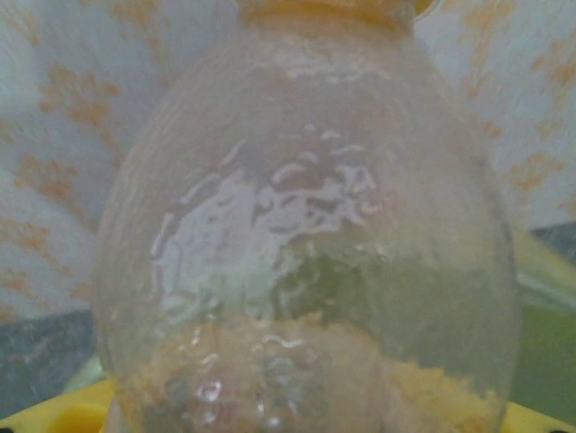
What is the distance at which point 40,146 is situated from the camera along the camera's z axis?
0.325 m

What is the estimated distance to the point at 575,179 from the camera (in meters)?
0.415

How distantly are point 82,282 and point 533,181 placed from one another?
502 millimetres

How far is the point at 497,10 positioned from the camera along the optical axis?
27.5 centimetres

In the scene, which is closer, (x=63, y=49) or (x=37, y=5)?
(x=37, y=5)

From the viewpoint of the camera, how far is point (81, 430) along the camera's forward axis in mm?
69

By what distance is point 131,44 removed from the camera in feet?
0.881

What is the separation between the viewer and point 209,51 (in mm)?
276

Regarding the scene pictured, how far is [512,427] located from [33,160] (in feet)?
1.223

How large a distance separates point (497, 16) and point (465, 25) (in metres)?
0.020

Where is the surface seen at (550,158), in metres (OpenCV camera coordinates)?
(0.243, -0.054, 0.389)

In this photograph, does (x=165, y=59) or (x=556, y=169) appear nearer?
(x=165, y=59)

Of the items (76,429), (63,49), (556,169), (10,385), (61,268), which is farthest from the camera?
(10,385)

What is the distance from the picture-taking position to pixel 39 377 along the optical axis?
48.7 centimetres

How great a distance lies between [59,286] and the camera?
1.593ft

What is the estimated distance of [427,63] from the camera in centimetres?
29.8

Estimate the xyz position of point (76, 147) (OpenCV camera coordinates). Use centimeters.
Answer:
(-17.0, -5.5, 32.9)

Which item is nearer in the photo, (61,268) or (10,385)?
(61,268)

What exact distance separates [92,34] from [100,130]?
0.078m

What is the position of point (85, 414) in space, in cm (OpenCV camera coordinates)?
(-3.4, 3.4, 6.9)

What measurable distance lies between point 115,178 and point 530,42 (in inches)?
13.31

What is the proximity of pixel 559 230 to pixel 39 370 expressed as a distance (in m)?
0.629

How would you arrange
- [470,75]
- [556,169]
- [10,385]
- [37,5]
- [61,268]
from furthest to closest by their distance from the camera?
[10,385]
[61,268]
[556,169]
[470,75]
[37,5]
